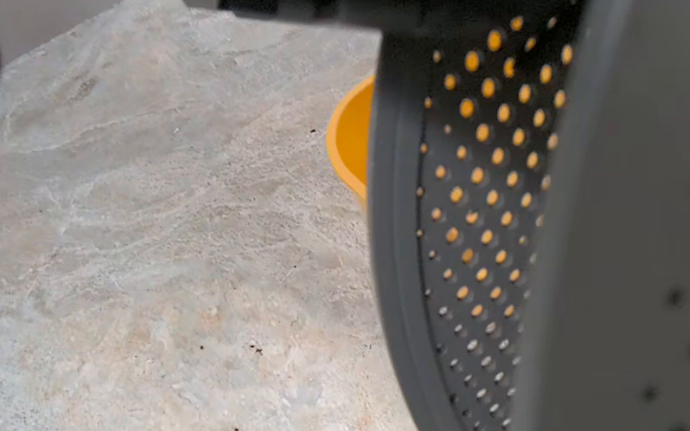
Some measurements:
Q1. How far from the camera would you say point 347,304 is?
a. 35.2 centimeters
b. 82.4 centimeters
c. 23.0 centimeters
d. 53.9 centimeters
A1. a

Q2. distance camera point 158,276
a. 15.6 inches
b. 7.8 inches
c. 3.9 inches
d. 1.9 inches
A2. a

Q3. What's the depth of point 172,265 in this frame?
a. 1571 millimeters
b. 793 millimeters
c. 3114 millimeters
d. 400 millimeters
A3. d

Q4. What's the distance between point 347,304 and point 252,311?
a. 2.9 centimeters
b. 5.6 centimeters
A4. b

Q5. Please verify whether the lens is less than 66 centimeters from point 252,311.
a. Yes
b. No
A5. a

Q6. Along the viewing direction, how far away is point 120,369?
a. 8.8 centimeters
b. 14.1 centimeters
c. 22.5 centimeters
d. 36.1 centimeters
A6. d

